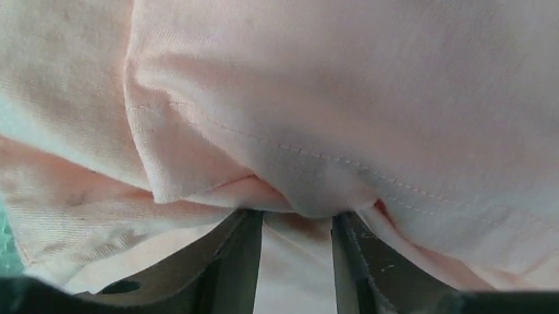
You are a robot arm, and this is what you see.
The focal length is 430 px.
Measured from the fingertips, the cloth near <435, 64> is seven centimetres away.
